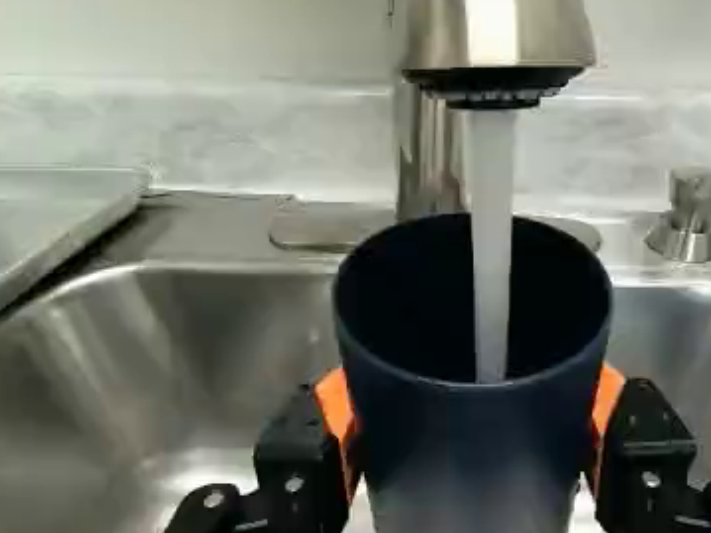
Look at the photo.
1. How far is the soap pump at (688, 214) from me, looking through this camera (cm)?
Somewhere near 29.8 centimetres.
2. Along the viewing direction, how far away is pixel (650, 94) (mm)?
Somewhere near 352 millimetres.
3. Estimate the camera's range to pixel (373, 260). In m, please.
The depth is 0.131 metres.
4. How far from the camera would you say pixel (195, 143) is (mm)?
That's 479 millimetres.
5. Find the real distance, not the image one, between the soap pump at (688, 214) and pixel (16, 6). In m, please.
0.582 metres
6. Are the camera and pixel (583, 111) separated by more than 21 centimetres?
Yes
